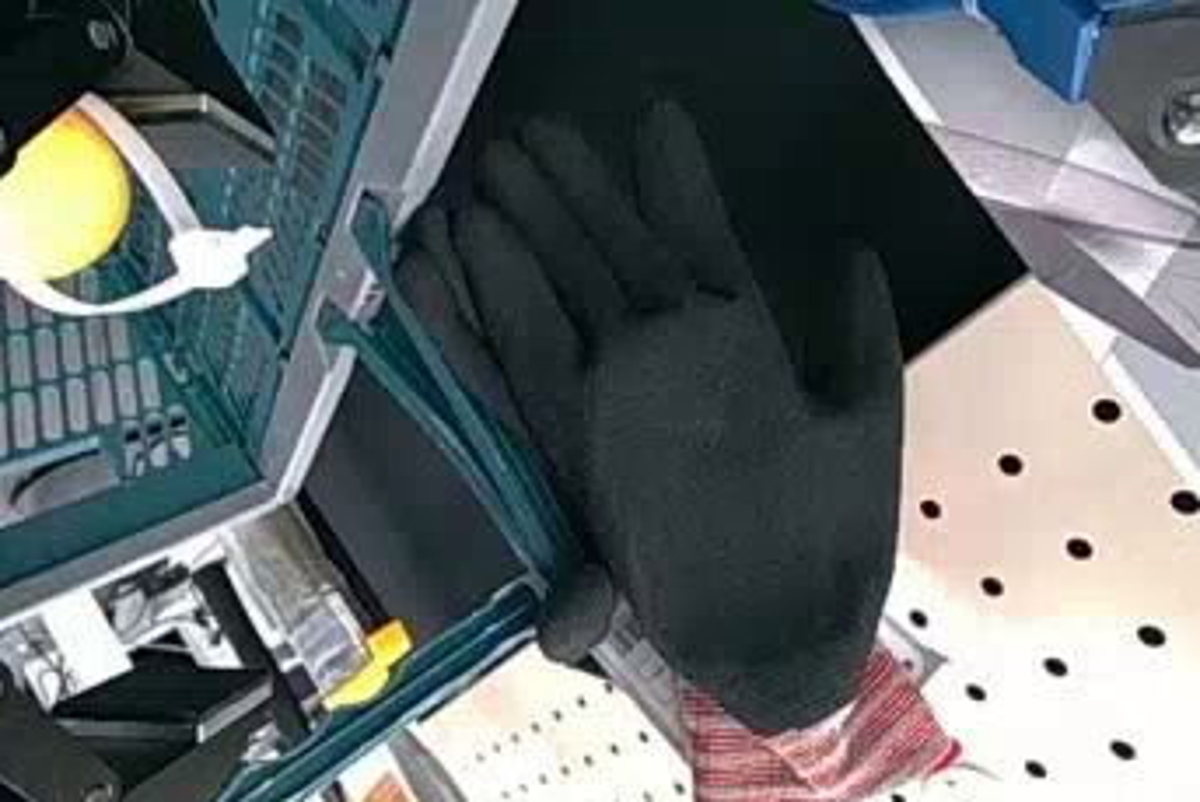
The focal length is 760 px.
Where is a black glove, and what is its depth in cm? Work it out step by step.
Pixel: (711, 422)
Opposite edges: (531, 127), (880, 609)
Size in pixels = sqrt((880 - 531)^2 + (609 - 127)^2) = 595 px
Actual size: about 17.0 cm
Depth = focal length * actual size / size in pixels = 760 * 17.0 / 595 = 21.7 cm
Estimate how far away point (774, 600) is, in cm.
20.4
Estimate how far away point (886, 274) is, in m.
0.226
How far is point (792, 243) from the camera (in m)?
0.244
